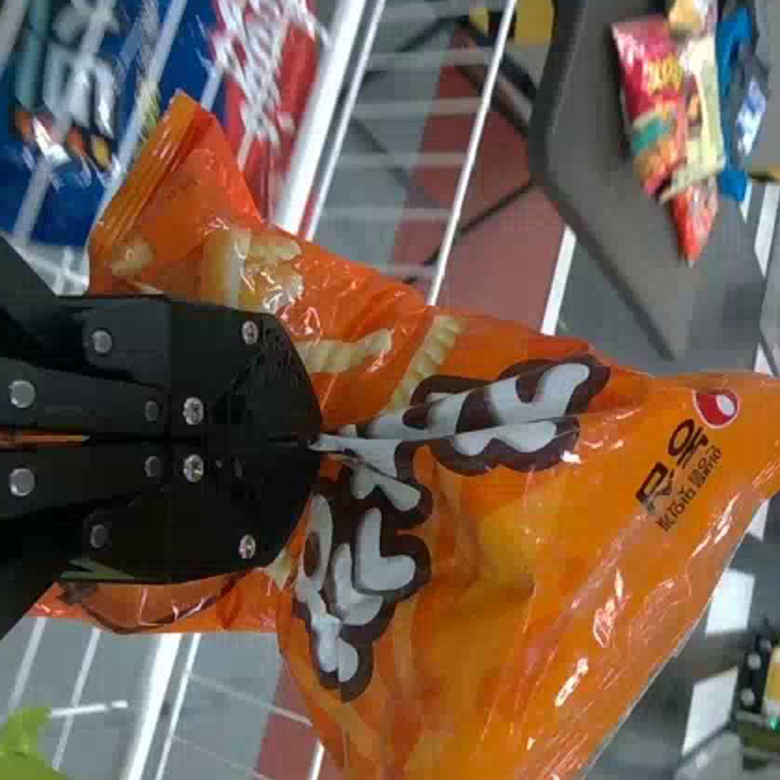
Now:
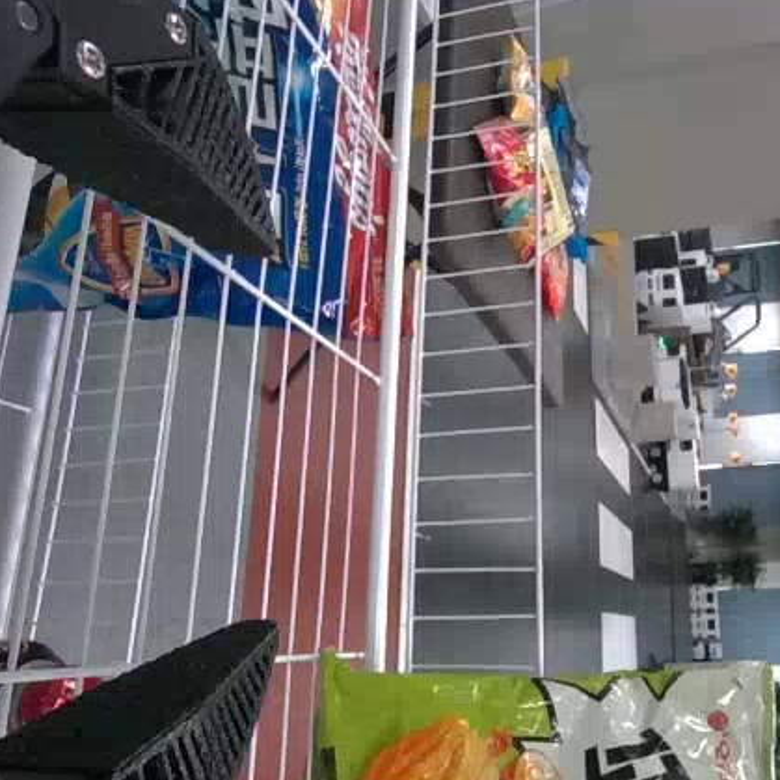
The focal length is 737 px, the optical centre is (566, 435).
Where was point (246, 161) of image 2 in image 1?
moved
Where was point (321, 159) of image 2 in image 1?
[193, 26]
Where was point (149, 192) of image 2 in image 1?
moved
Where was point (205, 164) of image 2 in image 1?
moved
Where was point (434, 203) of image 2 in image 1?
[538, 111]
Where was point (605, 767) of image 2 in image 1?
out of view
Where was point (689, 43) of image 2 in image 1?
out of view
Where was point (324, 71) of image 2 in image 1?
out of view
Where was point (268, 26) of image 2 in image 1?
out of view
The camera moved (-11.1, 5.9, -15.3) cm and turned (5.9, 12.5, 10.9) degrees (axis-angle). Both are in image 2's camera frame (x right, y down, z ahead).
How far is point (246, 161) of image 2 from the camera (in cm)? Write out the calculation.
Same point in image 1: it moved, so can't triangulate
Estimated depth ≈ 13.8 cm
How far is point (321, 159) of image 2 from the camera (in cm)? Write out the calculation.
Same point in image 1: (193, 26)
Lens distortion: small
Without the rotation = (193, 26) rotated by (-5.9, -12.5, -10.9) degrees = (-88, 165)
Disparity in x = -88 − 321 = -409 px
Pixels from centre = -88 − 566 = -654 px
Depth = (focal length × move right − pixels from centre × move ahead) / disparity = (737 × (-11.1) − (-654) × (-15.3)) / (-409) = (-8180.7 − 10006.2) / (-409) = -18186.9 / (-409) = 44.5 cm
